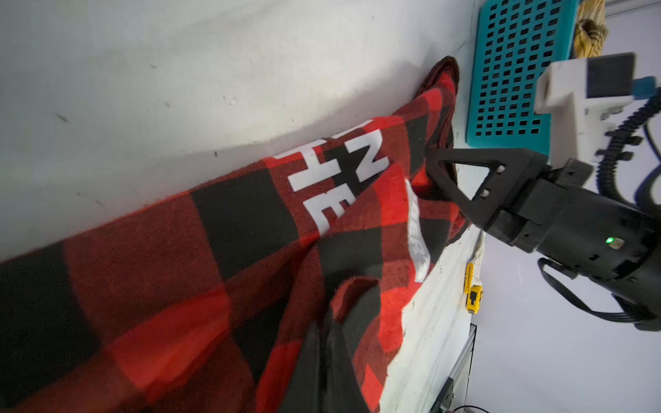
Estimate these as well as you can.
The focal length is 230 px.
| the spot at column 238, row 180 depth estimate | 10 cm |
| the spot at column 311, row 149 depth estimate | 13 cm |
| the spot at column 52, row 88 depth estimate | 7 cm |
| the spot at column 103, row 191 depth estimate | 8 cm |
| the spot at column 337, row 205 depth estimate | 13 cm |
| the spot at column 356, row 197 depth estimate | 14 cm |
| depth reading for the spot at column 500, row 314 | 64 cm |
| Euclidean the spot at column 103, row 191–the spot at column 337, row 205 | 10 cm |
